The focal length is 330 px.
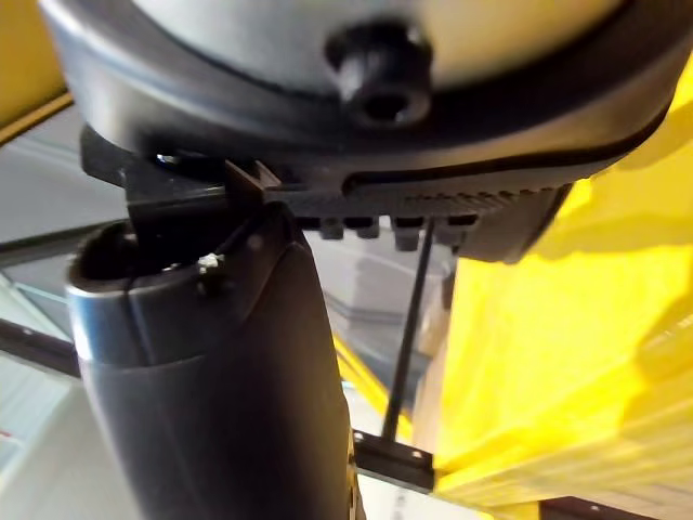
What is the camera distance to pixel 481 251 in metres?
0.19

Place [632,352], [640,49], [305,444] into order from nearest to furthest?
[640,49]
[305,444]
[632,352]

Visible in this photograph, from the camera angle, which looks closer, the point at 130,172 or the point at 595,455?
the point at 130,172

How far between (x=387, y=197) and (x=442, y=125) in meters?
0.03

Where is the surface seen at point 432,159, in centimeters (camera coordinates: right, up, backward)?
(1.6, 2.1, -6.5)

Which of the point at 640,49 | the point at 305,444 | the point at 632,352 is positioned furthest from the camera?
the point at 632,352

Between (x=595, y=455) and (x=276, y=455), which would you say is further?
(x=595, y=455)

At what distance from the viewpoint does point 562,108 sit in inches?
2.17

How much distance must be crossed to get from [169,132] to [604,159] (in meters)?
0.09

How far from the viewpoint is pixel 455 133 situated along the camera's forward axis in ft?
0.20

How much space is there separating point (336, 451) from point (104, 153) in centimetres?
8.8

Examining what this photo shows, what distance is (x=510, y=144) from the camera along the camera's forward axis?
6.1cm

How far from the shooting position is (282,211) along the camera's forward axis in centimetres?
7.1

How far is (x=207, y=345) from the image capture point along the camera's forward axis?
5.3cm

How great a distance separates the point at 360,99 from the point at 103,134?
0.05 meters

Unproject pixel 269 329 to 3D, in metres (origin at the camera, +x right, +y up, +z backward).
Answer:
(-0.016, -0.012, -0.061)

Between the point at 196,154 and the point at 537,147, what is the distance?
6.6 cm

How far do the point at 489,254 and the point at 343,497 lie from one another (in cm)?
14.6

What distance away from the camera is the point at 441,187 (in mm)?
77

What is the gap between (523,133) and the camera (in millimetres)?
58

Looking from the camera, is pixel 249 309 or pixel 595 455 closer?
pixel 249 309

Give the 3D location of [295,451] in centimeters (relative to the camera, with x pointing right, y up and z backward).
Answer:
(-1.2, -3.9, -6.8)

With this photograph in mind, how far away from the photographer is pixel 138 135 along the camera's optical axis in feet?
0.20
